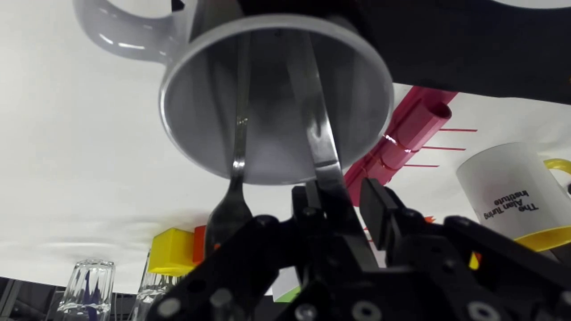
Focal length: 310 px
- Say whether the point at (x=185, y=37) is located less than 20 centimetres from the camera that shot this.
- yes
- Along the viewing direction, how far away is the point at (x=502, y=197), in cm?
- 30.9 centimetres
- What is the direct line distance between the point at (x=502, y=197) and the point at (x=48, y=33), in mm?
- 402 millimetres
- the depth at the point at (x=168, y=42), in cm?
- 10.7 centimetres
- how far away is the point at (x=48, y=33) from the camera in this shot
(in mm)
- 186 millimetres
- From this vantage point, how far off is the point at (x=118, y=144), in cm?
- 27.4 centimetres
